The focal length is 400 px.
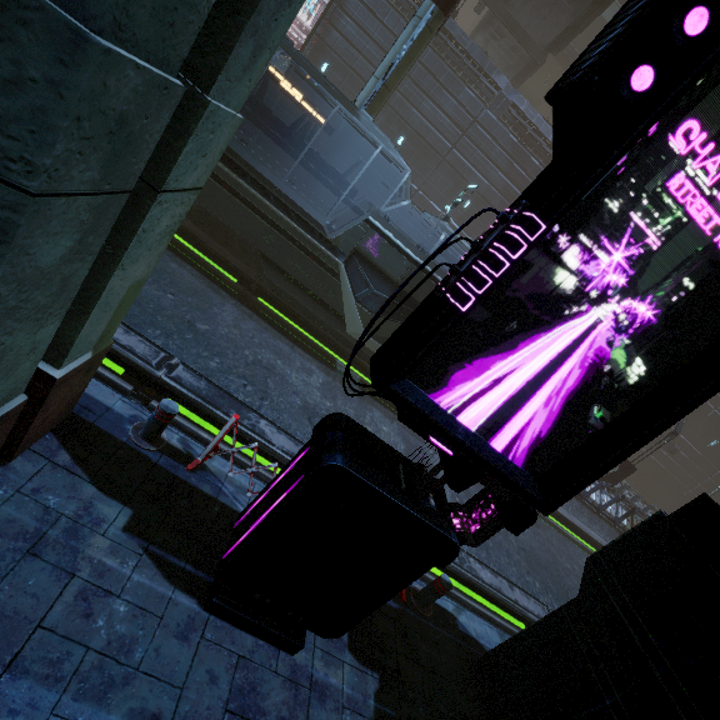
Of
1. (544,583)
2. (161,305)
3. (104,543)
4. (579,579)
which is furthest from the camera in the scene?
(579,579)

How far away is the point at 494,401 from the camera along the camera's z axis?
3101mm

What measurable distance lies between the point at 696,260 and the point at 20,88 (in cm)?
364

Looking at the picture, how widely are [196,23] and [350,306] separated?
392 inches

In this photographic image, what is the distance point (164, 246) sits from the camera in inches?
136

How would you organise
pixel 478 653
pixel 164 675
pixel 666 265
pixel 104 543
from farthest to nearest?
1. pixel 478 653
2. pixel 104 543
3. pixel 164 675
4. pixel 666 265

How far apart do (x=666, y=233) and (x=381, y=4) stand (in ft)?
91.9

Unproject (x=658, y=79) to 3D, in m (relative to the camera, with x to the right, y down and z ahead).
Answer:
(1.59, -1.50, 2.18)

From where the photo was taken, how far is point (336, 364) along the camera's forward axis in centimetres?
1358

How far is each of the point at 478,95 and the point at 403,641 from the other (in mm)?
28933

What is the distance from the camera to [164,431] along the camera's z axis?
5.10m

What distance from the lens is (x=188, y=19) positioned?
1.82 meters

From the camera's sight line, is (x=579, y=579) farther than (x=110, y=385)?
Yes

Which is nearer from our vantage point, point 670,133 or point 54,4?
point 54,4

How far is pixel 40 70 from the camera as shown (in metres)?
1.37

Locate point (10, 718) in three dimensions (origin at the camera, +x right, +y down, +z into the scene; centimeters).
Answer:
(-228, 233, 254)

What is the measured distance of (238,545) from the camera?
11.8 ft

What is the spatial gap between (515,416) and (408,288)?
887 cm

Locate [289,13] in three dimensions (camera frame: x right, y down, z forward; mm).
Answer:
(-485, -2361, 2711)

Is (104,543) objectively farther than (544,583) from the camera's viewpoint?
No

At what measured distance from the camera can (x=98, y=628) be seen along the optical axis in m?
3.19

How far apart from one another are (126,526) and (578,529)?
699 inches

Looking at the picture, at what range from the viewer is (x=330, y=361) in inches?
533
